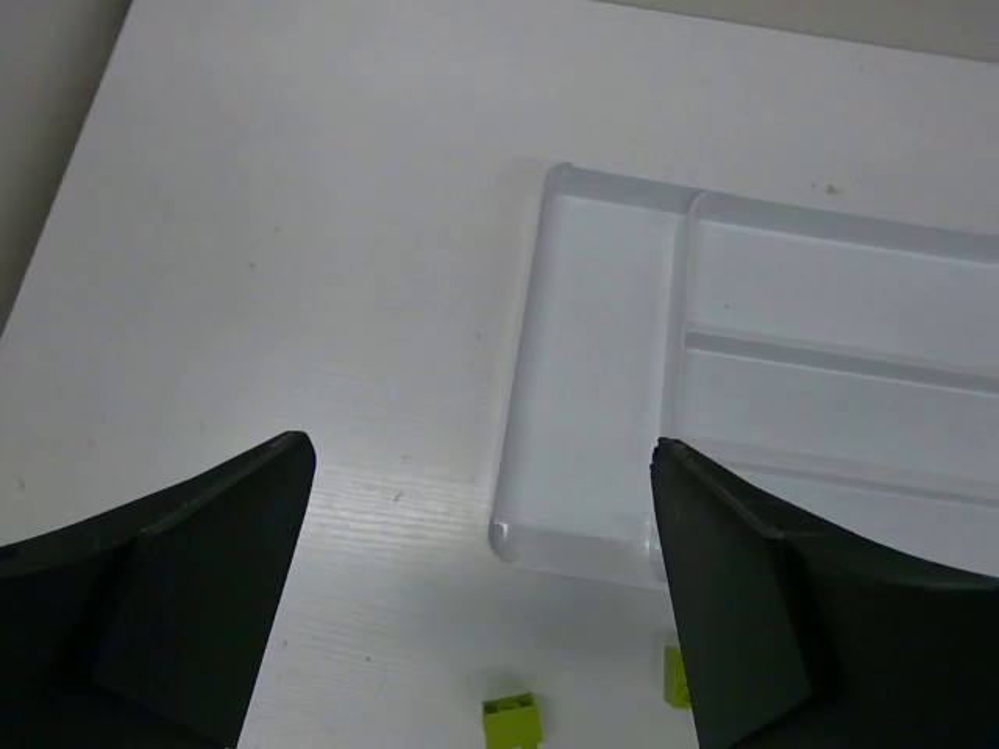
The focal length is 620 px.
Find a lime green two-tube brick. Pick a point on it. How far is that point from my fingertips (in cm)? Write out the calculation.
Where the fingertips would meet: pixel (474, 448), depth ≈ 14.9 cm
Lime green two-tube brick: pixel (511, 718), depth ≈ 33.8 cm
Forward = object depth - fingertip depth = 33.8 - 14.9 = 18.9 cm
Right of the fingertips ≈ 1.3 cm
Down from the fingertips ≈ 17.1 cm
Distance = √(forward² + right² + down²) = √(18.9² + 1.3² + 17.1²) = 25.5 cm
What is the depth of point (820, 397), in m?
0.42
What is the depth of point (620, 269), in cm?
43.9
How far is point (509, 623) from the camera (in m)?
0.38
